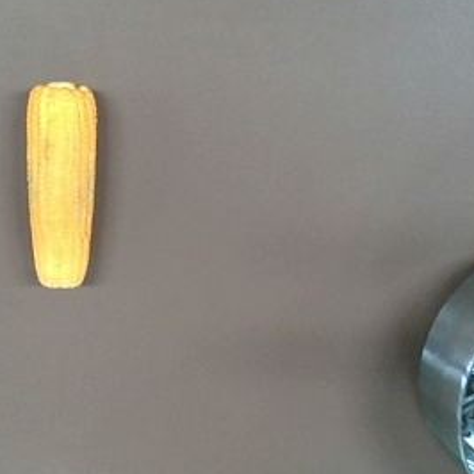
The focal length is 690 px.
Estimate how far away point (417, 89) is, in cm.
54.0
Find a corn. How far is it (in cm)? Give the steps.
Location: (61, 109)
Endpoints: (61, 82), (61, 287)
Span in pixels = 287 − 82 = 205 px
True span ≈ 15.3 cm
Distance from the camera = focal length × true span / span in pixels = 690 × 15.3 / 205 = 51.5 cm
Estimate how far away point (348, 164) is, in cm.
55.2
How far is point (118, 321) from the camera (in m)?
0.58
